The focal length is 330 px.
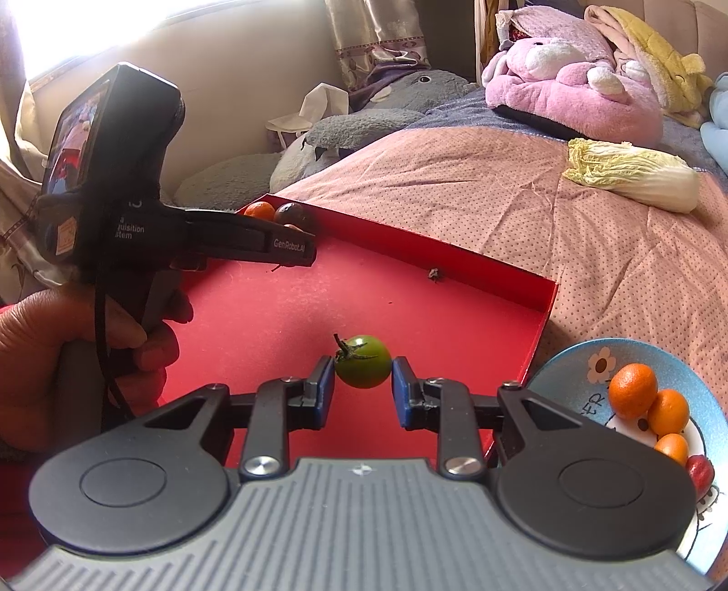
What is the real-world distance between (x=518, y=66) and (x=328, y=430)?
2.308 ft

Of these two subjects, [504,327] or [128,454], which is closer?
[128,454]

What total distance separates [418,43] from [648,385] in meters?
1.533

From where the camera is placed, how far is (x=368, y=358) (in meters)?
0.136

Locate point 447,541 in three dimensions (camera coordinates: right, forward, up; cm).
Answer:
(1.2, 3.8, -3.7)

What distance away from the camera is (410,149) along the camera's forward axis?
478mm

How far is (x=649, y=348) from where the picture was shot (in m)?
0.184

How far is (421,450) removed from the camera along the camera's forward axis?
187 millimetres

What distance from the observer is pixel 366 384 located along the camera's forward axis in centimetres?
13.8

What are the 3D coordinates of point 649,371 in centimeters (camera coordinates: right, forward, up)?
(19.0, 16.1, -5.7)

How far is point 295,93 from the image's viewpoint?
128.3 cm

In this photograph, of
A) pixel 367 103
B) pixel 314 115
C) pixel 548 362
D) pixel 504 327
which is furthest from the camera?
pixel 367 103

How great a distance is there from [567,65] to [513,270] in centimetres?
51.6

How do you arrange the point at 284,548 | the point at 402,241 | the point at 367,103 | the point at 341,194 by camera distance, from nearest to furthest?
1. the point at 284,548
2. the point at 402,241
3. the point at 341,194
4. the point at 367,103

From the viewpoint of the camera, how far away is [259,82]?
1141 mm

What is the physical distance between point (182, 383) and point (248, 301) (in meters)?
0.098

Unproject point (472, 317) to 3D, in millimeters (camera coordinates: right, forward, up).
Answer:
(85, 257, -25)

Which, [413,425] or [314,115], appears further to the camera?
[314,115]

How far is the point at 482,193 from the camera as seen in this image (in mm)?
383

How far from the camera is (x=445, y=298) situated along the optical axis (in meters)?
0.274

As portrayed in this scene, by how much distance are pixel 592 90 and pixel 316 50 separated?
4.162 ft

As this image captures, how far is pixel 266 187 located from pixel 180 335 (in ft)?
2.791

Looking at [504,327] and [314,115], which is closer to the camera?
[504,327]
